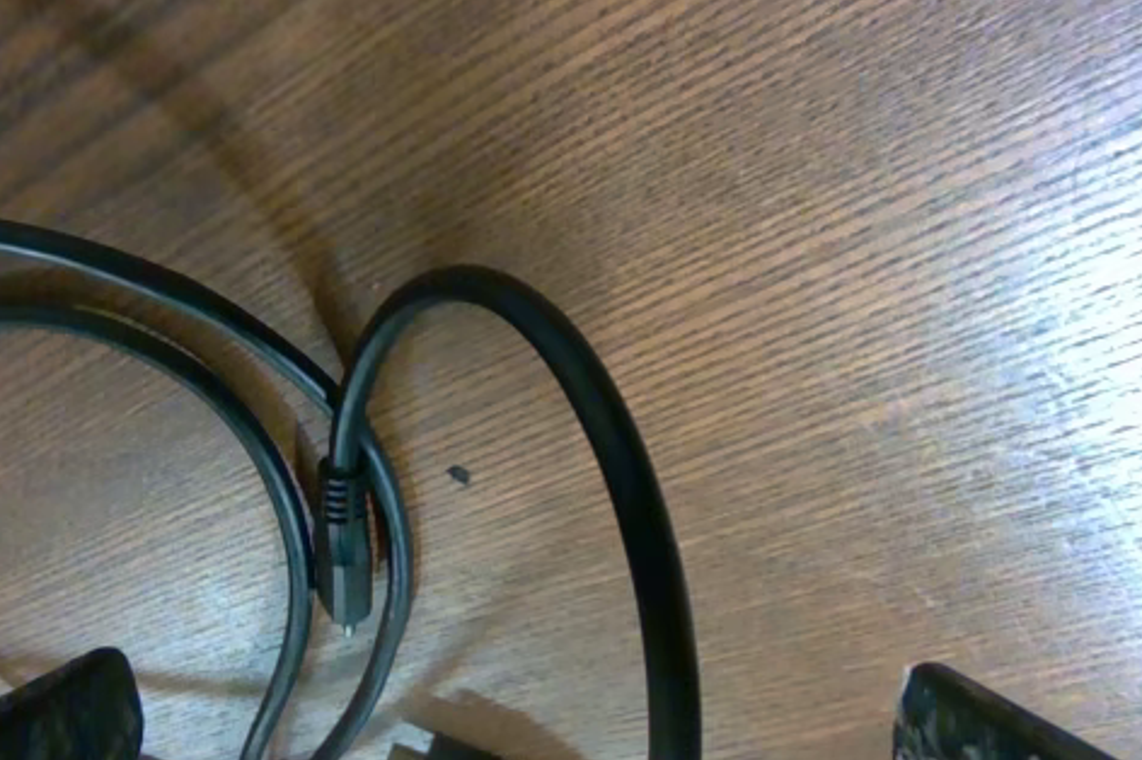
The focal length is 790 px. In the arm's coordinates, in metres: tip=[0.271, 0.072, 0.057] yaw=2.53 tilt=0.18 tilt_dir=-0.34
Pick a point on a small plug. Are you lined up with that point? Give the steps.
Small plug: pixel (344, 555)
Where the gripper would land: (583, 432)
Offset right in the picture ≈ -0.049 m
Offset up in the picture ≈ -0.031 m
Picture right, in the arm's axes = (cos(yaw), sin(yaw)) = (cos(2.53), sin(2.53)) = (-0.819, 0.574)
Picture up, in the arm's axes = (-sin(yaw), cos(yaw)) = (-0.574, -0.819)
Move = offset right × picture right + offset up × picture up = -0.049 × (-0.819, 0.574) + (-0.031) × (-0.574, -0.819) = (0.058, -0.003) m
Target = tip + move = (0.271, 0.072) + (0.058, -0.003) = (0.329, 0.069) m
Distance to move = √(0.058² + (-0.003)²) = 0.058 m
Lined up (within 0.02 m)? 0.058 ≥ 0.02, so no
